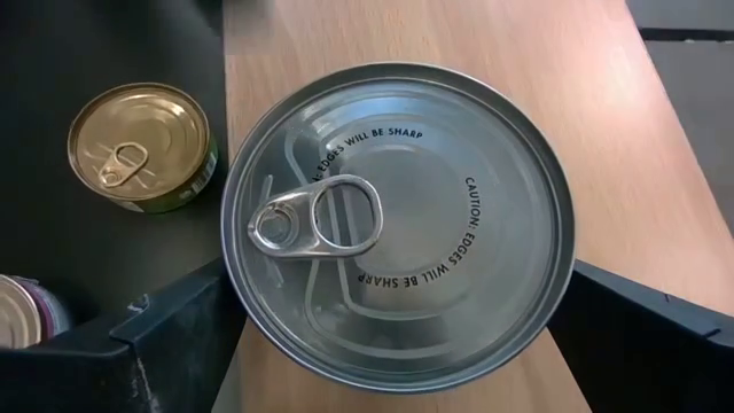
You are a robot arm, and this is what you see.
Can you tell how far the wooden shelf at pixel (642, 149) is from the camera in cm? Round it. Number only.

17

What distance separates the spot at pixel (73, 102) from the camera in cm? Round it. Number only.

29

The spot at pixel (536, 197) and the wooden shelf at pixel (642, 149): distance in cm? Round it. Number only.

11

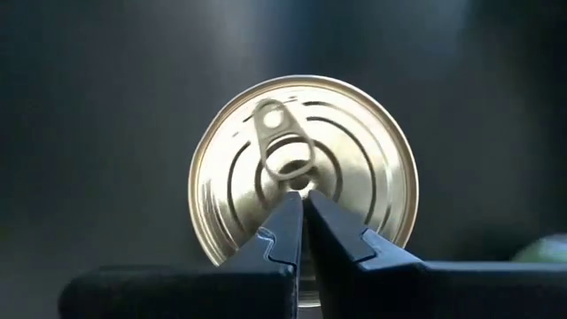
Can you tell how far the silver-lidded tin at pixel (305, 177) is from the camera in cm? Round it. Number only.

11

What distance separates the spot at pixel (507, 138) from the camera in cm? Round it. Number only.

15

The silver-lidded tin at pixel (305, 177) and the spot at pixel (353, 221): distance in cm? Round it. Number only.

4

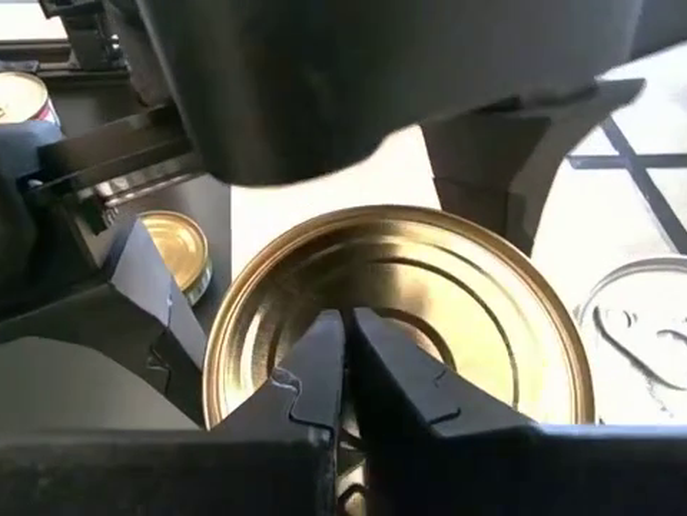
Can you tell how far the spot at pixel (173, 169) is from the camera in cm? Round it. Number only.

11

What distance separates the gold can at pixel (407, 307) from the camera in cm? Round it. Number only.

12

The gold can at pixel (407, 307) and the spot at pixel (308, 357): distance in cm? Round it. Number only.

4

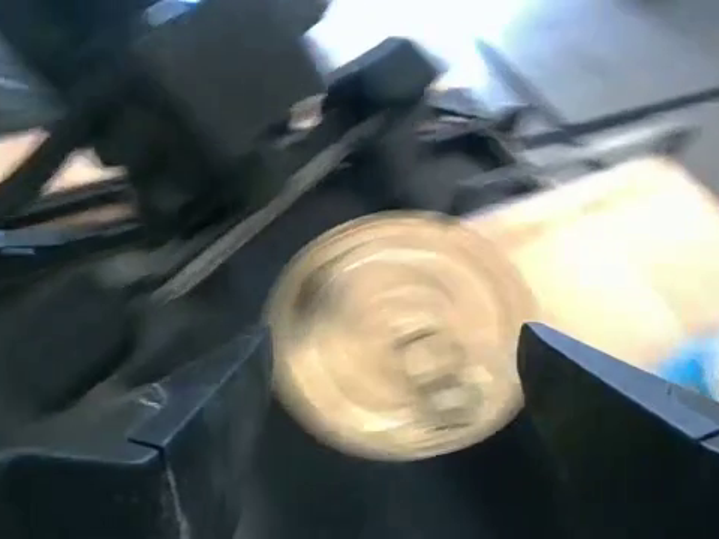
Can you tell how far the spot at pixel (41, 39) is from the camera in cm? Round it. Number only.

15

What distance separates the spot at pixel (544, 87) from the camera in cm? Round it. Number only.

212

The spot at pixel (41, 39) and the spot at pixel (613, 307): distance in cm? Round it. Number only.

31

